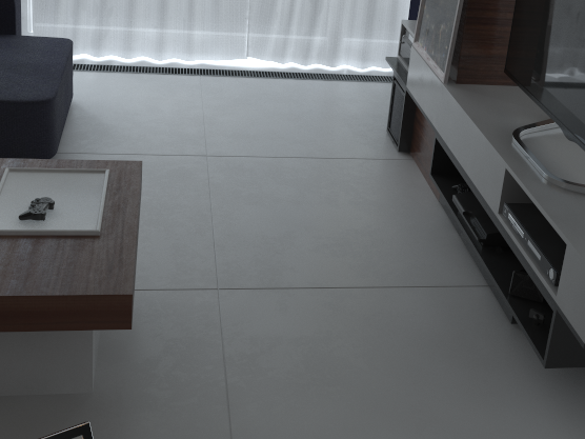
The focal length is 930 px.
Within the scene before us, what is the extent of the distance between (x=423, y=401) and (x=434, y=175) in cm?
125

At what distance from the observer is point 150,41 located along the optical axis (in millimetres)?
5001

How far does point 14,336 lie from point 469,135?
1.60 metres

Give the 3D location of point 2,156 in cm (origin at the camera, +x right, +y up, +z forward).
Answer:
(-111, 25, 367)

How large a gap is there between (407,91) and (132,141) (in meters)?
1.21

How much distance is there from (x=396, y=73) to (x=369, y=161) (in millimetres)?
459

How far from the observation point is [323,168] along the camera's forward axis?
12.9 ft

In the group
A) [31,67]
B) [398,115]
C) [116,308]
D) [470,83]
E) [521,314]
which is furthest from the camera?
[398,115]

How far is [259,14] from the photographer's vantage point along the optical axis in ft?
16.4

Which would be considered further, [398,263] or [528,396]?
[398,263]

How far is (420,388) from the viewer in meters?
2.64

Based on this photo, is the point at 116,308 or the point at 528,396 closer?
the point at 116,308

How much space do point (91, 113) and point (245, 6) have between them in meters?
1.14

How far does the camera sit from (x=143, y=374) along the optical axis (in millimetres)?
2626

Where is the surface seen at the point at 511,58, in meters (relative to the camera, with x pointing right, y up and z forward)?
(0.80, 0.58, 3.31)

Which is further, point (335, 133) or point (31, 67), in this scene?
point (335, 133)

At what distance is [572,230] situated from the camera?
2448 mm

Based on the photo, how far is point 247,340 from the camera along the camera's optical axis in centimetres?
279

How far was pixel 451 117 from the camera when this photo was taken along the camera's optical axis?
132 inches

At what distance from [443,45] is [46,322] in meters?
1.90

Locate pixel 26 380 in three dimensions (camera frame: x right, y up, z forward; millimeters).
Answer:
(-672, -403, 2499)

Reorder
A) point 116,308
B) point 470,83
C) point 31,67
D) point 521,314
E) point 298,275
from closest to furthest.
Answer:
point 116,308
point 521,314
point 298,275
point 470,83
point 31,67

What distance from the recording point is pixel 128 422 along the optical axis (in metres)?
2.45
